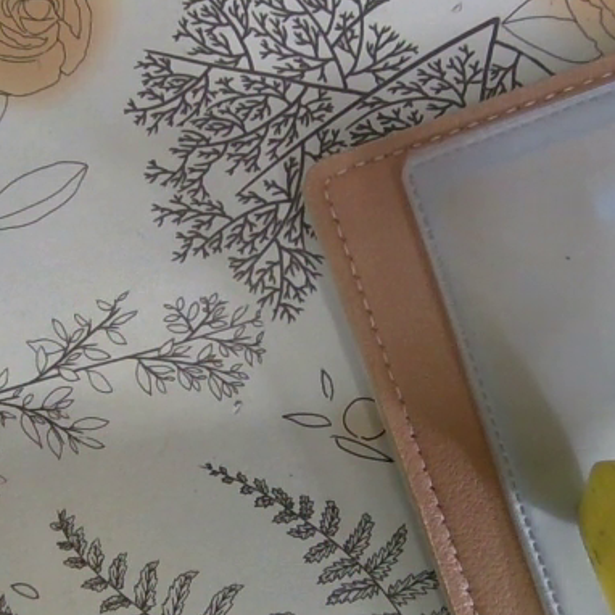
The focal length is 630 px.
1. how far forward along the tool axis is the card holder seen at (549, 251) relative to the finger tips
2.2 cm
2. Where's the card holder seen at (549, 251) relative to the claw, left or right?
right
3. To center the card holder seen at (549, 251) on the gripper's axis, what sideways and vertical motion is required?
4.4 cm right; 3.1 cm up
